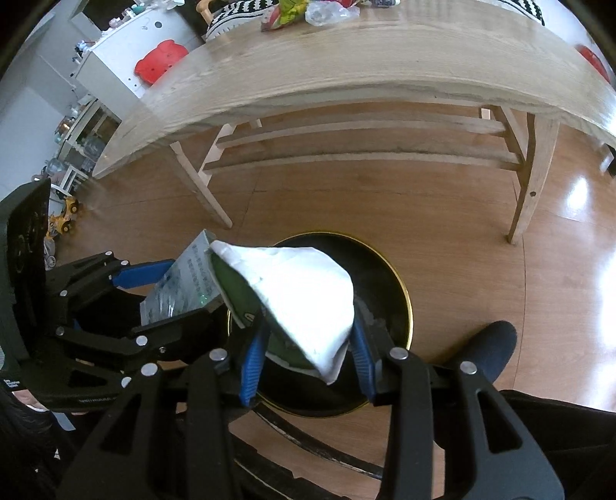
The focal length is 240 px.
farther item, pixel (165, 209) vs pixel (339, 110) = pixel (165, 209)
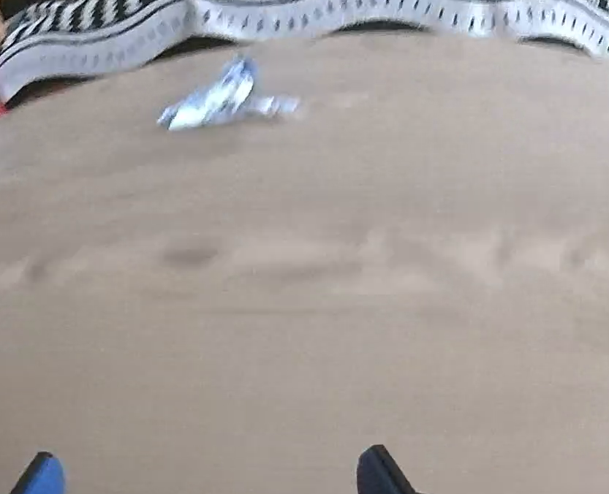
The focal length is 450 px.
farther item, pixel (101, 123) vs pixel (234, 382) = pixel (101, 123)
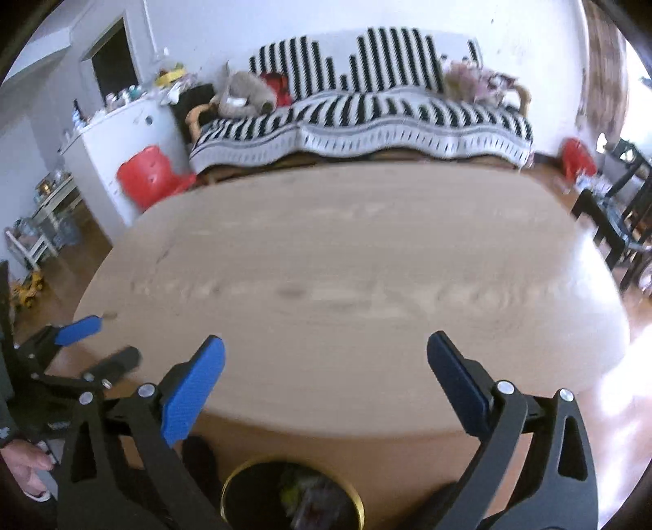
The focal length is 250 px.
farther item, pixel (341, 101) vs pixel (499, 118) = pixel (341, 101)
